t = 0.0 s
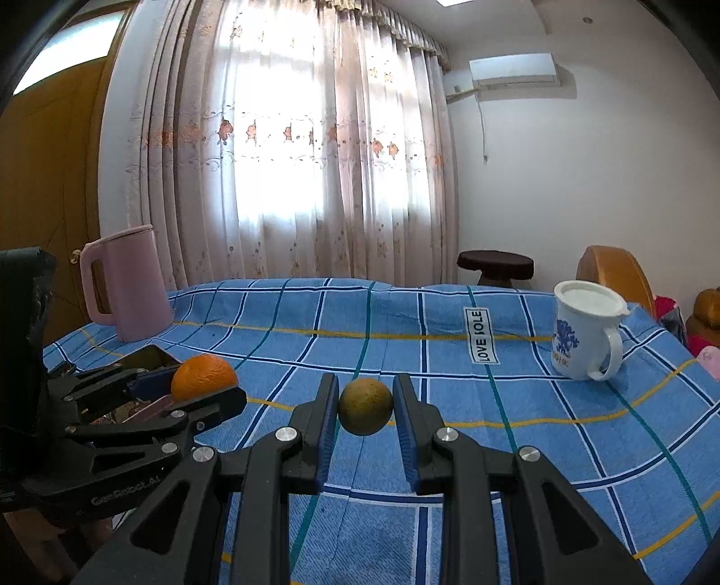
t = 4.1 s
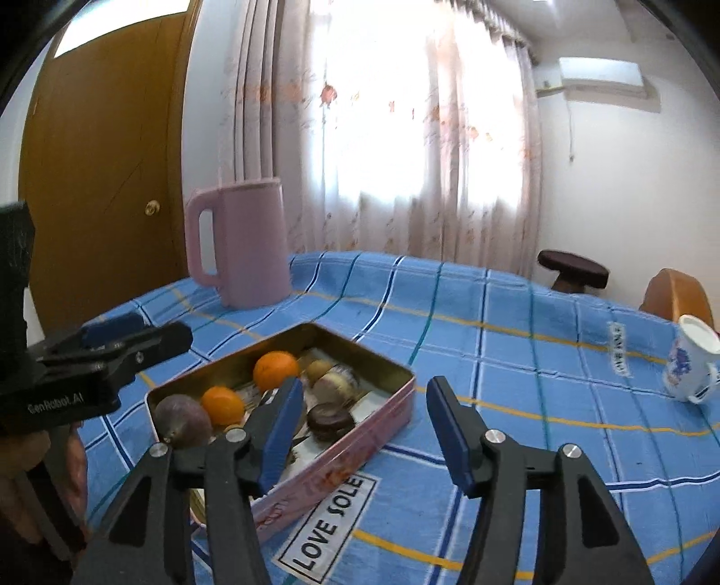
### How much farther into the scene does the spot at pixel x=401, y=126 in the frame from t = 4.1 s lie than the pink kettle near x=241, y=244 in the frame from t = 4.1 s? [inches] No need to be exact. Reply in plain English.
The gap is 29 inches.

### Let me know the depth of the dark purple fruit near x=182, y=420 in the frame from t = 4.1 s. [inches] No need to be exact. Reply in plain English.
Approximately 6 inches.

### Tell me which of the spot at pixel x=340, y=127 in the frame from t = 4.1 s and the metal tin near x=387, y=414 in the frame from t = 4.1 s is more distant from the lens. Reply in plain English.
The spot at pixel x=340, y=127 in the frame from t = 4.1 s is the more distant one.

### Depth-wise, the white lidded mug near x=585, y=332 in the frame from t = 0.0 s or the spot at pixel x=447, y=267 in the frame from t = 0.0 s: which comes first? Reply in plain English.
The white lidded mug near x=585, y=332 in the frame from t = 0.0 s is nearer.

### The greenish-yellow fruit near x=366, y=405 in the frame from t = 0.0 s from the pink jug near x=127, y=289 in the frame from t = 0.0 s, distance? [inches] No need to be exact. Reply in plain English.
21 inches or so.

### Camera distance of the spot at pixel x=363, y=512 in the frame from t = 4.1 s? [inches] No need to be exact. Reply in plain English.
6 inches, roughly.

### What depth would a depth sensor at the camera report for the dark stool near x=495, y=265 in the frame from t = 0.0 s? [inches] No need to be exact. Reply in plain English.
70 inches or so.

